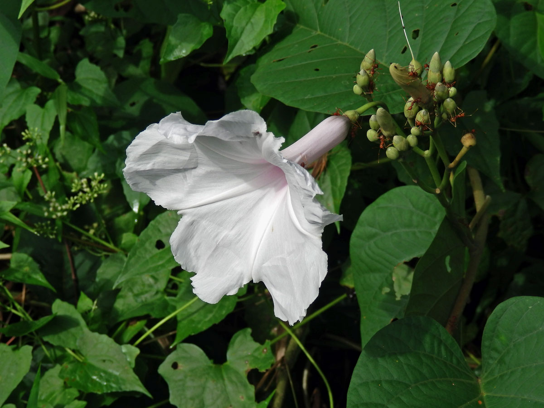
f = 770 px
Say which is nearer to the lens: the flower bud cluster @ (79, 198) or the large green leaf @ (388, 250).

the large green leaf

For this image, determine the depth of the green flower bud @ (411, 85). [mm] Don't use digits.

two hundred seventy-six millimetres

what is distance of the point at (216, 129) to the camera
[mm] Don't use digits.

two hundred seventy-eight millimetres

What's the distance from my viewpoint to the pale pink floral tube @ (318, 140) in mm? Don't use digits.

two hundred ninety-four millimetres

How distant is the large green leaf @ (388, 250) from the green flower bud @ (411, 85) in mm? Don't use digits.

ninety-five millimetres

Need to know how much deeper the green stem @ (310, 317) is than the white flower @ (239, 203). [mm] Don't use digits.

eighty-one millimetres

